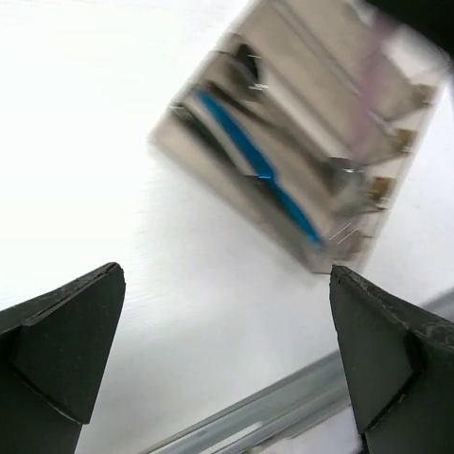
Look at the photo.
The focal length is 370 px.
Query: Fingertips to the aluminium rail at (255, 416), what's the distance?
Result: 27.2 centimetres
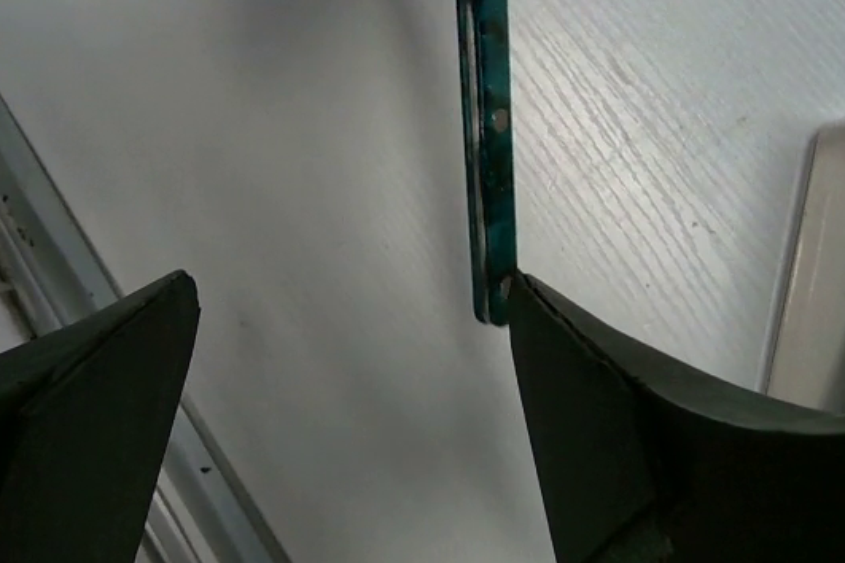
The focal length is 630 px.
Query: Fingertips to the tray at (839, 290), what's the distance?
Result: 17.6 centimetres
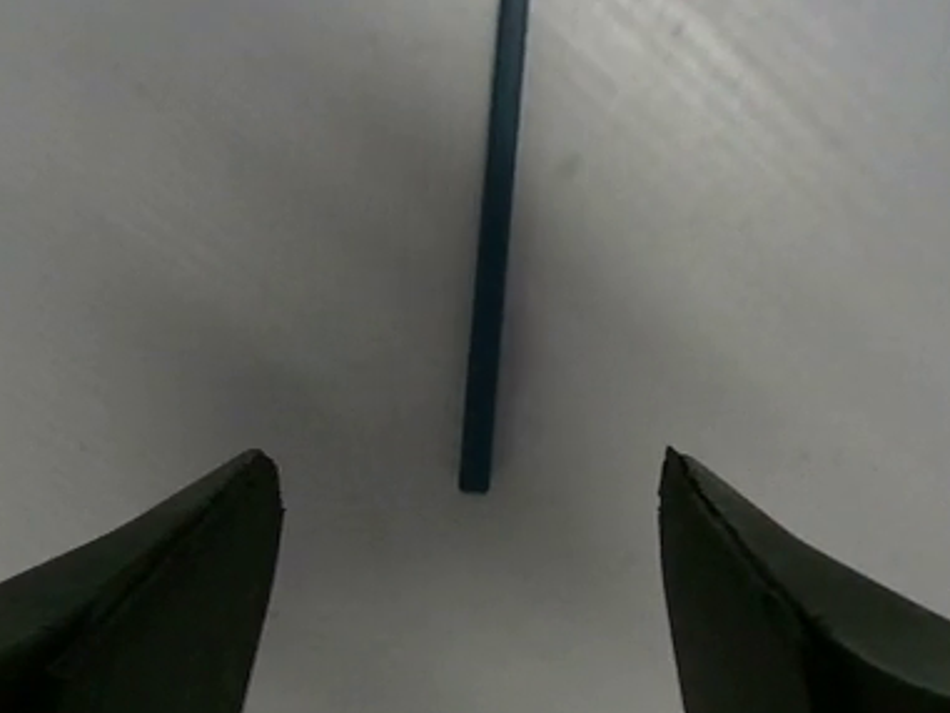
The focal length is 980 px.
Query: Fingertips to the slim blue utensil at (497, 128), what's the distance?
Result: 7.6 centimetres
